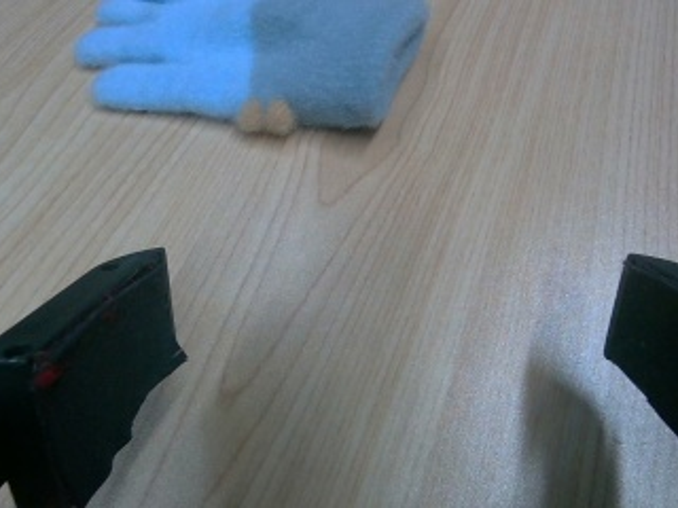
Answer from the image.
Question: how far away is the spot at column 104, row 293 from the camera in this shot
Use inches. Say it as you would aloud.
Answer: three inches

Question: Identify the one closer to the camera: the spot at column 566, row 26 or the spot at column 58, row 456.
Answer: the spot at column 58, row 456

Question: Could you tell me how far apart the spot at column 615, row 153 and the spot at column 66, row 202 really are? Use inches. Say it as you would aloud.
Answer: six inches

